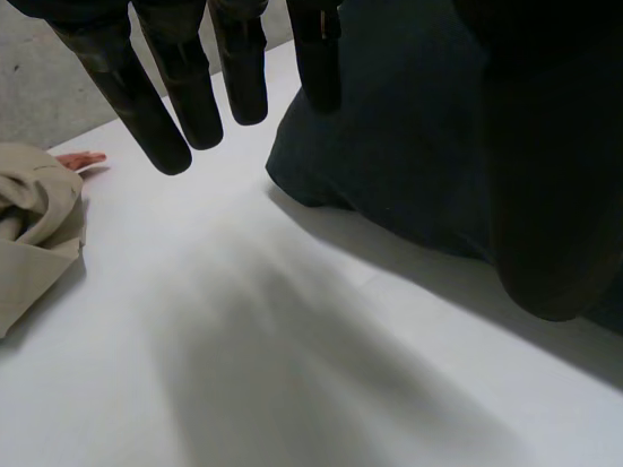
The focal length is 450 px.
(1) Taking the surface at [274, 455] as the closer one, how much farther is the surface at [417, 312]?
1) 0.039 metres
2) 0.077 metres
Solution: 1) 0.039 metres
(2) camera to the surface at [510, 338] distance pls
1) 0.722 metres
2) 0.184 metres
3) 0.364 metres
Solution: 2) 0.184 metres
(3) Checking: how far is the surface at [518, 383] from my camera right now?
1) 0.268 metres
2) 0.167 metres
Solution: 2) 0.167 metres
